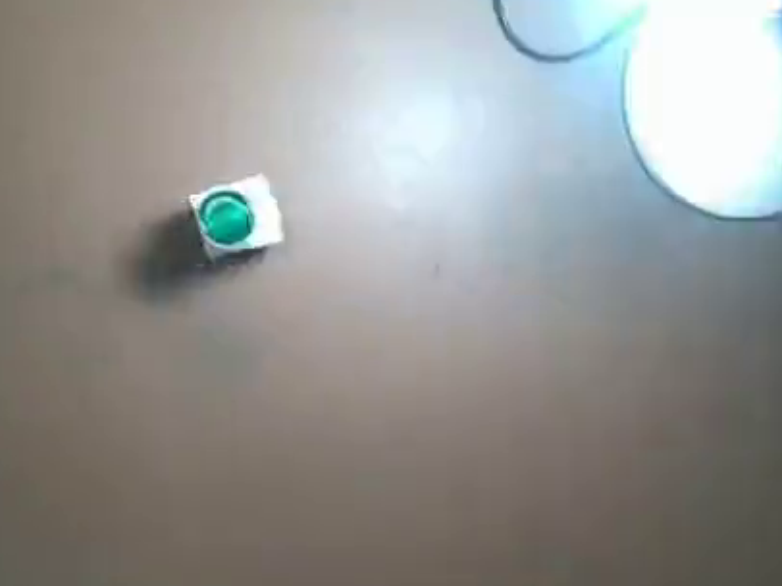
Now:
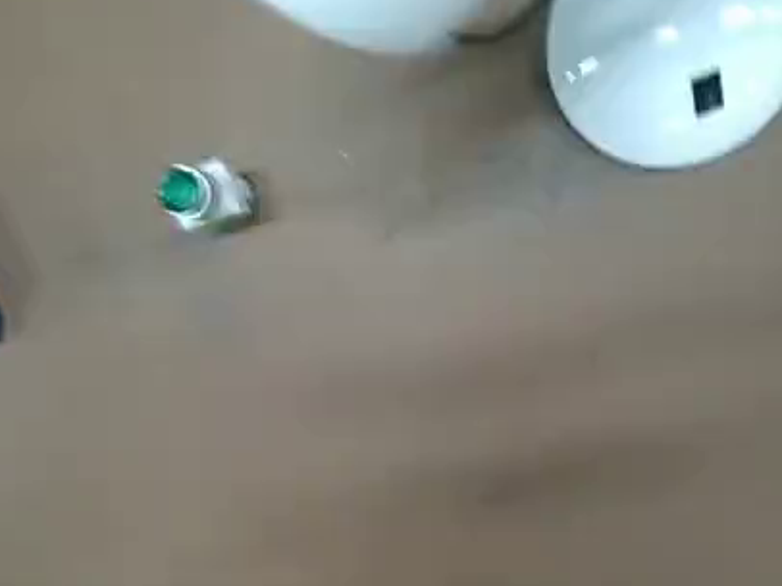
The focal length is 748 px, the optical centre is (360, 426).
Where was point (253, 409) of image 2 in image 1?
[262, 469]
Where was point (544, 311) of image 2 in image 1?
[602, 368]
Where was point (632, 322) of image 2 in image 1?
[693, 384]
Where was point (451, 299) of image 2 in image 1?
[503, 351]
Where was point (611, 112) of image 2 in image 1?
[697, 156]
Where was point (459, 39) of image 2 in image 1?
[532, 56]
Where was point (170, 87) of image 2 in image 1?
[181, 76]
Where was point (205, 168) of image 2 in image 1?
[253, 190]
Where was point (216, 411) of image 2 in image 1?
[217, 470]
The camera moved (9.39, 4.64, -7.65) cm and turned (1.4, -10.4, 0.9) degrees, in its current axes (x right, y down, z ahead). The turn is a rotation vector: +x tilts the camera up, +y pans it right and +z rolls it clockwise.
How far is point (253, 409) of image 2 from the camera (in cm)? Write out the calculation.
In image 1: (262, 469)
Lens distortion: small
With the camera's turn undone = (262, 469) rotated by (-1.4, 10.4, -0.9) degrees = (399, 488)
Parallax in x = 399 − 253 = 146 px
Pixels from centre = 399 − 360 = 39 px
Depth = (focal length × move right − pixels from centre × move ahead) / parallax = (748 × 9.39 − 39 × (-7.65)) / 146 = (7023.72 − (-298.35)) / 146 = 7322.07 / 146 = 50.2 cm
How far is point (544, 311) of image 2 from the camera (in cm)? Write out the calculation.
In image 1: (602, 368)
Lens distortion: small
With the camera's turn undone = (602, 368) rotated by (-1.4, 10.4, -0.9) degrees = (762, 377)
Parallax in x = 762 − 544 = 218 px
Pixels from centre = 762 − 360 = 402 px
Depth = (focal length × move right − pixels from centre × move ahead) / parallax = (748 × 9.39 − 402 × (-7.65)) / 218 = (7023.72 − (-3075.3)) / 218 = 10099.02 / 218 = 46.3 cm
